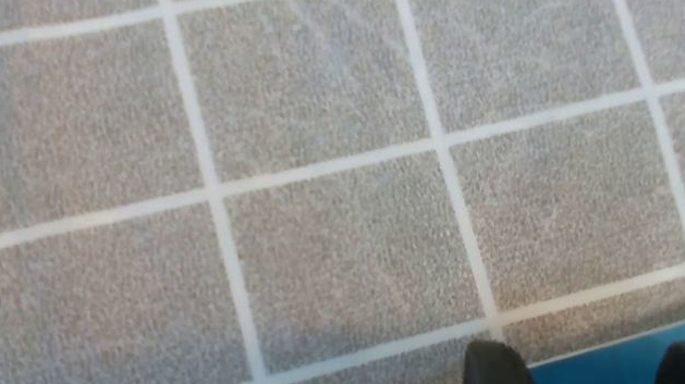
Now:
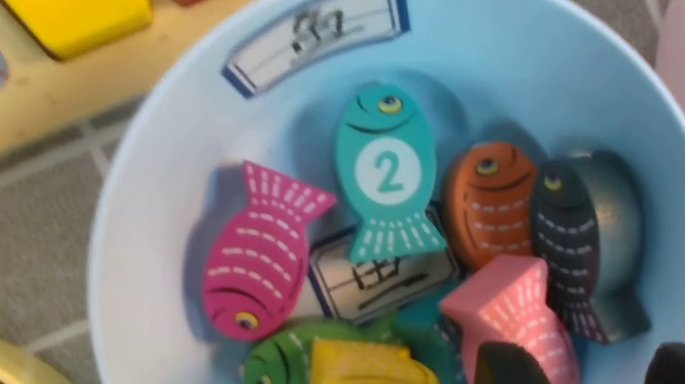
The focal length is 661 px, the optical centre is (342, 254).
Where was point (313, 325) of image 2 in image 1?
out of view
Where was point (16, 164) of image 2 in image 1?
out of view
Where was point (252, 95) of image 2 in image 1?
out of view
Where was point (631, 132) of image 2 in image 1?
out of view
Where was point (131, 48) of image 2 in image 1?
out of view
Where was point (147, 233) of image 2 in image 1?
out of view
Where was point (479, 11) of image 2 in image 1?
out of view
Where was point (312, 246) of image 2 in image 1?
out of view
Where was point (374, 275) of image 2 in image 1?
out of view
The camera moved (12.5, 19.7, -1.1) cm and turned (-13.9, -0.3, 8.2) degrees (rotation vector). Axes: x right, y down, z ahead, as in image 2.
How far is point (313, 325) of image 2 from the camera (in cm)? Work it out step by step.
In image 1: out of view, so can't triangulate
Depth ≈ 15.6 cm
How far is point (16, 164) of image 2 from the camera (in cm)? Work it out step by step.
In image 1: out of view, so can't triangulate
Depth ≈ 16.0 cm
